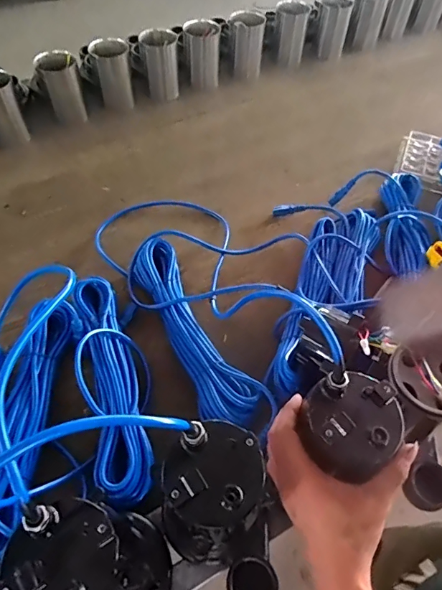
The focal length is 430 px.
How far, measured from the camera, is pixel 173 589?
48.8cm

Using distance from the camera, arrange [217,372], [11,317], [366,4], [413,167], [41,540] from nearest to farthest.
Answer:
[41,540] → [217,372] → [11,317] → [413,167] → [366,4]

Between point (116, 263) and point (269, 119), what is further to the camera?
point (269, 119)

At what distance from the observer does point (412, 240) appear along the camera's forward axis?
0.763m

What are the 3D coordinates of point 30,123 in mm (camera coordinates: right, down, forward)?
(-468, -422, 1048)

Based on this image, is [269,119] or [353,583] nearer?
[353,583]

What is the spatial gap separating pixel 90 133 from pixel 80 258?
37.0cm

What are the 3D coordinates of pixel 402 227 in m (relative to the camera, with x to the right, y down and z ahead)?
(0.333, -0.123, 0.783)

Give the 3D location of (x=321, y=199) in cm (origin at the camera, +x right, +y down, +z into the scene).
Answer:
(20.5, -19.5, 87.5)

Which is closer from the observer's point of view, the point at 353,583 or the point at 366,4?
the point at 353,583

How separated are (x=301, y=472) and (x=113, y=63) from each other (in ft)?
3.259

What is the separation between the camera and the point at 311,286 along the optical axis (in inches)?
27.59

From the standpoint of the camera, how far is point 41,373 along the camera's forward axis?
1.974ft

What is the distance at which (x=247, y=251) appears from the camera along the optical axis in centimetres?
75.9

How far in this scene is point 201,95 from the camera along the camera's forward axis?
3.637 ft

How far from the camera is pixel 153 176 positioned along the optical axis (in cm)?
90.3

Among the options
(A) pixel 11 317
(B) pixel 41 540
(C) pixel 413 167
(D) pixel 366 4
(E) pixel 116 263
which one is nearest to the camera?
(B) pixel 41 540

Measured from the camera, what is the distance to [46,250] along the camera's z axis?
2.631 feet

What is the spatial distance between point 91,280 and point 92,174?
0.336m

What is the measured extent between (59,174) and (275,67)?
685 mm

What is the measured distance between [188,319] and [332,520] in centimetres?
36.1

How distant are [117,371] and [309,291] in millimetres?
325

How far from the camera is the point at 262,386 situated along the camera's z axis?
59.3 cm
